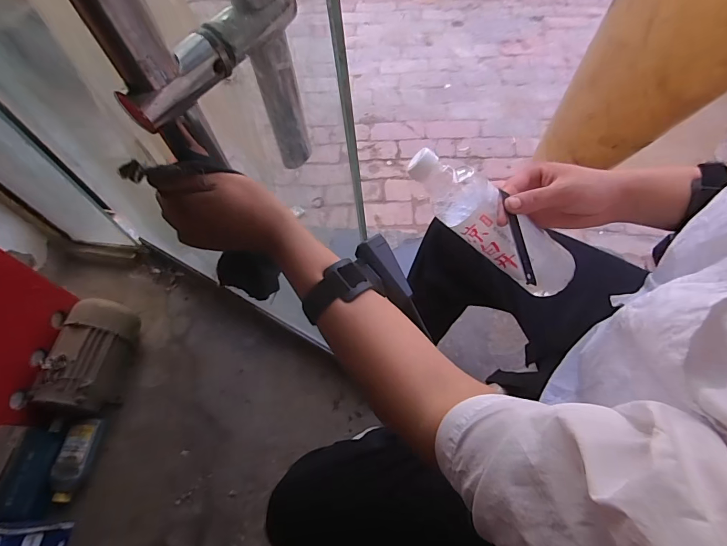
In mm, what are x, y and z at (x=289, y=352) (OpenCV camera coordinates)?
(-212, 227, 1129)

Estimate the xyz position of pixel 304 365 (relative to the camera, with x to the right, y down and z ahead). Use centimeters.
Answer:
(-16.5, 26.1, 110.4)

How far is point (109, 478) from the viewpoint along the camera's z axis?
0.980 meters

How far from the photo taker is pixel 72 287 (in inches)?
50.35

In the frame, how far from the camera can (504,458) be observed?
0.203m

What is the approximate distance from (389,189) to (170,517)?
1.286 meters

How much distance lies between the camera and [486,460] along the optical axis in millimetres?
214

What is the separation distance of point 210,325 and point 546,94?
1797 millimetres

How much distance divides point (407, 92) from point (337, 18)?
1882 millimetres

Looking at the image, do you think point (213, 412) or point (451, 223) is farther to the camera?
point (213, 412)

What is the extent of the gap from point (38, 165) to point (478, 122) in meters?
1.624

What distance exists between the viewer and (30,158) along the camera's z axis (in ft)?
3.317

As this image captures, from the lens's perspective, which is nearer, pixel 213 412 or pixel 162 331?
pixel 213 412

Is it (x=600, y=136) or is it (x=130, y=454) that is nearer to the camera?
(x=600, y=136)

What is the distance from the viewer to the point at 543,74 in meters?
1.947

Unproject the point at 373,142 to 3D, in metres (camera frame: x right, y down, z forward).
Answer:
(0.044, -0.591, 1.785)

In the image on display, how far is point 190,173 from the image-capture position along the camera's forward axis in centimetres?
32.9

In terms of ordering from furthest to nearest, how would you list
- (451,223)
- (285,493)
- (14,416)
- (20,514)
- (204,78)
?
(14,416)
(20,514)
(285,493)
(451,223)
(204,78)

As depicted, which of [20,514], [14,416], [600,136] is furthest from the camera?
[14,416]

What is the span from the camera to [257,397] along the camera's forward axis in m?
1.074

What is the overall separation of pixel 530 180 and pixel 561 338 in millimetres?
234

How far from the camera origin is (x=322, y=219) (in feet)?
5.113

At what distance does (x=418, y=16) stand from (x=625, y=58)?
208.8cm
